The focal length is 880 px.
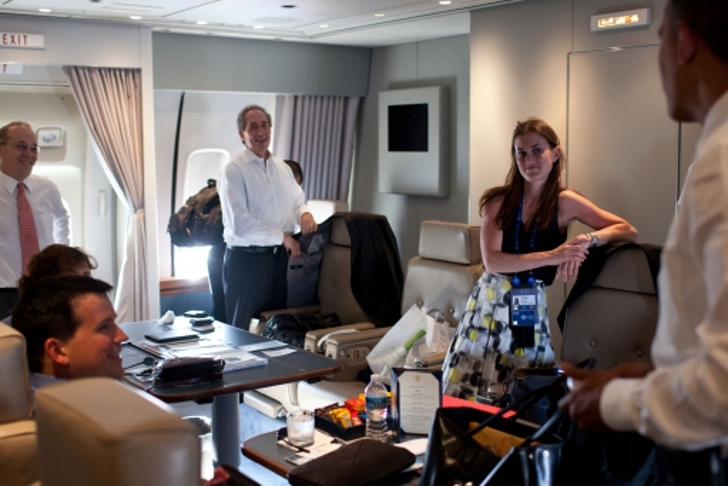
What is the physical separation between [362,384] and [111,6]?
3278 millimetres

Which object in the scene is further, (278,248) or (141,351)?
(278,248)

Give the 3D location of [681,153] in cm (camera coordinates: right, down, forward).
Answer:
(192, -54, 528)

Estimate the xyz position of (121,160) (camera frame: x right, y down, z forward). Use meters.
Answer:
(-2.02, -0.69, 7.35)

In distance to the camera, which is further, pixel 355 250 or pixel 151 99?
pixel 151 99

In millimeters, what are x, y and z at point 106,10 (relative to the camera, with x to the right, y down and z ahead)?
(-1905, -1716, 6482)

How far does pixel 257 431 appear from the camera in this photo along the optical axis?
221 inches

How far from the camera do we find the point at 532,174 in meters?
3.94

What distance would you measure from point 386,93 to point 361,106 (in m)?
0.68

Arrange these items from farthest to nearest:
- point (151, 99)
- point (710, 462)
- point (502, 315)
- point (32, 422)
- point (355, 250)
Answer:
point (151, 99)
point (355, 250)
point (502, 315)
point (32, 422)
point (710, 462)

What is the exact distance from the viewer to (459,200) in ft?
25.9

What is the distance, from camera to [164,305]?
26.8 ft

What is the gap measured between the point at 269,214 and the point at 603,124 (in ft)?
7.80

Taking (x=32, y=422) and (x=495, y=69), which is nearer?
(x=32, y=422)

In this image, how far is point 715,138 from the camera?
1.30 meters

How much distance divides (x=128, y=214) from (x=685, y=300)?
260 inches

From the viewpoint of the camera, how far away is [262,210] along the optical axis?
20.5ft

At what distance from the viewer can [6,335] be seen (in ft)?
6.50

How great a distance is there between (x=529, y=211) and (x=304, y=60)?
16.5ft

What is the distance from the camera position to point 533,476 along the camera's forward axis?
1.81 metres

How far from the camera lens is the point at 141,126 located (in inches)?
290

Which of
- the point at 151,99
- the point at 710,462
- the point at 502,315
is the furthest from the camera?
the point at 151,99

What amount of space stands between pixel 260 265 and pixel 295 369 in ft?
7.24
